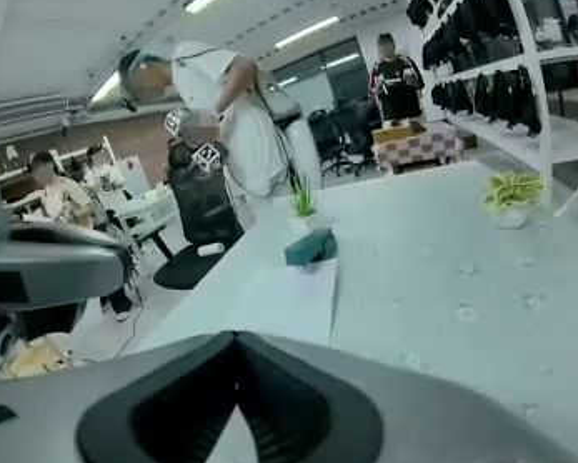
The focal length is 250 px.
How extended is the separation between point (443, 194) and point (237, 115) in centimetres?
79.1

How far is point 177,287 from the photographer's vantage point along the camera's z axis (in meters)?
1.263

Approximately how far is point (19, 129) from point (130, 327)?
3697 mm

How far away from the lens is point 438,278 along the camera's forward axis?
323 millimetres

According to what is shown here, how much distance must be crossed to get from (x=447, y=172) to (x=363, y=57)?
5.334 metres

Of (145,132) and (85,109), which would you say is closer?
(85,109)

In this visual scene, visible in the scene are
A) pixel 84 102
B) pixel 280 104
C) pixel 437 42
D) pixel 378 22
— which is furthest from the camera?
pixel 378 22

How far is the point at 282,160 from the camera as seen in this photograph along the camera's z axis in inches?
39.85

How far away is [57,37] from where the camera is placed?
1504 millimetres

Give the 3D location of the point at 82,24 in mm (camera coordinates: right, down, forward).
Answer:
(-2111, -2231, 1566)

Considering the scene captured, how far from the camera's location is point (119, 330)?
1.676 meters

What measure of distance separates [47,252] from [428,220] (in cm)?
53.7

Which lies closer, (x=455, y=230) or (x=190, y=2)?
(x=455, y=230)

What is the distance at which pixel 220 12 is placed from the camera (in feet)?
8.804

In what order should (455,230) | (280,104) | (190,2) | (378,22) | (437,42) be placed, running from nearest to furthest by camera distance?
(455,230) → (280,104) → (437,42) → (190,2) → (378,22)

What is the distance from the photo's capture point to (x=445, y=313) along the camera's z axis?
0.269 m

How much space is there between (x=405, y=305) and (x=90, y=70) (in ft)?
14.389

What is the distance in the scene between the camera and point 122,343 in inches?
60.04

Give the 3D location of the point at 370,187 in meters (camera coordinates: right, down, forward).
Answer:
(0.239, -0.125, 0.726)

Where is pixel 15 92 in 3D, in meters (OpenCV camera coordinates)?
(-3.555, -1.827, 1.796)

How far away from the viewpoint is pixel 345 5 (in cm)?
362.6

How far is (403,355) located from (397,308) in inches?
2.73

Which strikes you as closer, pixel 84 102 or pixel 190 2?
pixel 190 2
